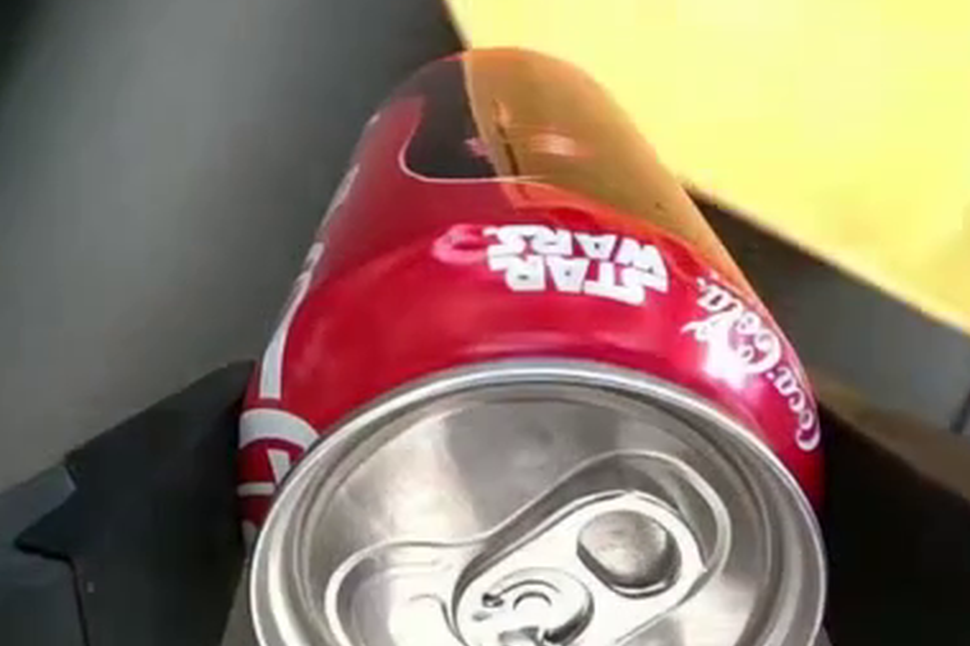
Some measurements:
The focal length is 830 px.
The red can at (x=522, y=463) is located 33 mm from the end effector's fingertips.
